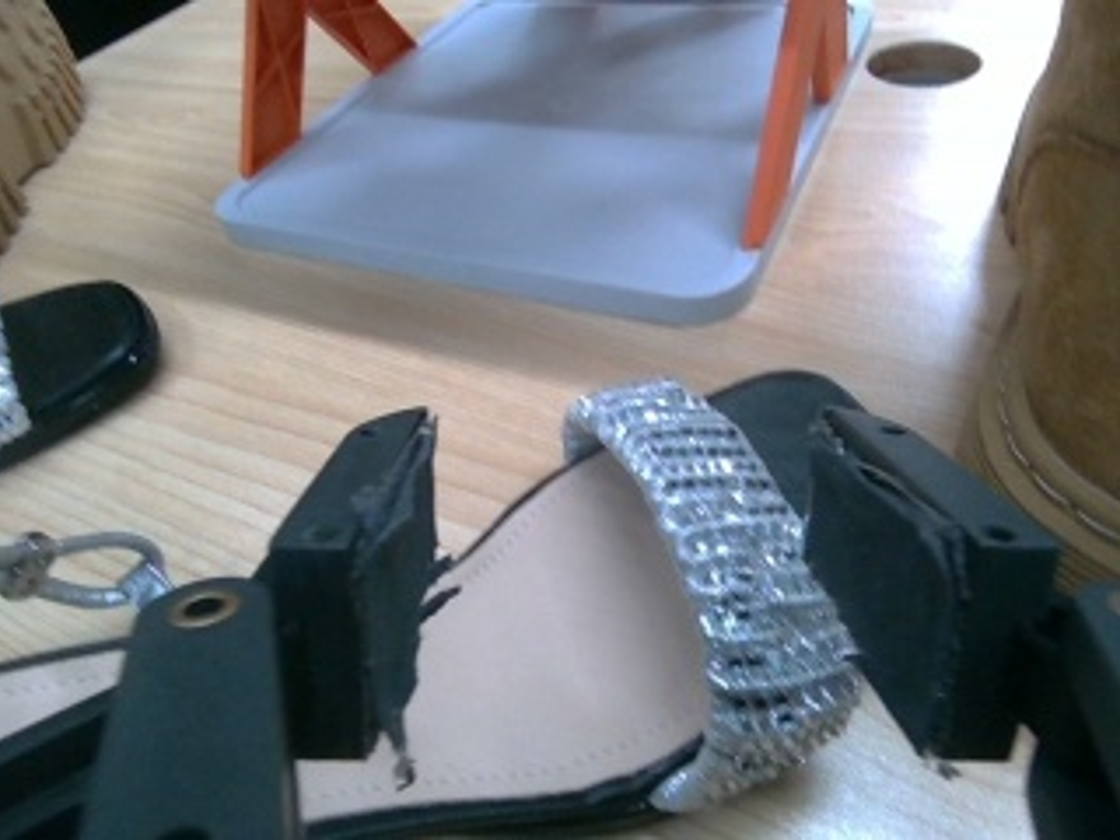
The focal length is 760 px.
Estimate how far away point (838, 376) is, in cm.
22.9
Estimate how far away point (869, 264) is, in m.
0.262
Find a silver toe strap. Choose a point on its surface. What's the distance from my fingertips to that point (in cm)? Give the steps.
Where the fingertips would meet: pixel (618, 463), depth ≈ 11.2 cm
Silver toe strap: pixel (778, 645), depth ≈ 13.0 cm
Ahead = object depth − fingertip depth = 13.0 − 11.2 = 1.8 cm
Right of the fingertips ≈ 2.9 cm
Down from the fingertips ≈ 3.2 cm
Total distance = √(ahead² + right² + down²) = √(1.8² + 2.9² + 3.2²) = 4.7 cm
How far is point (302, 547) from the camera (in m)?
0.069
